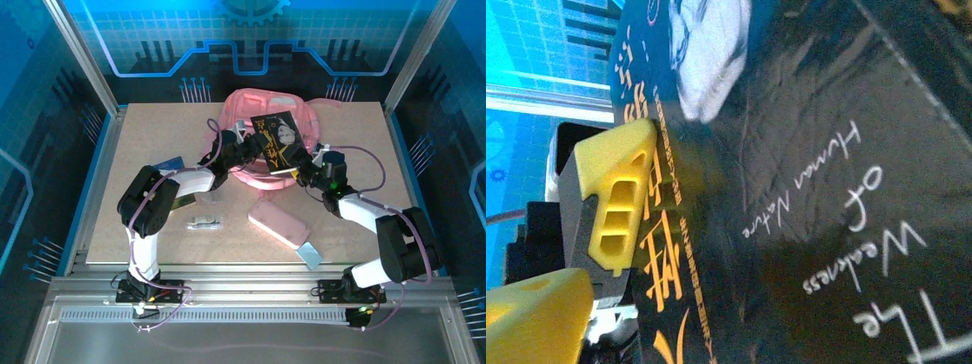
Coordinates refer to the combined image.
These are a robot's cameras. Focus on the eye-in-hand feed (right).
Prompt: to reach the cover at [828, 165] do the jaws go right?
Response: yes

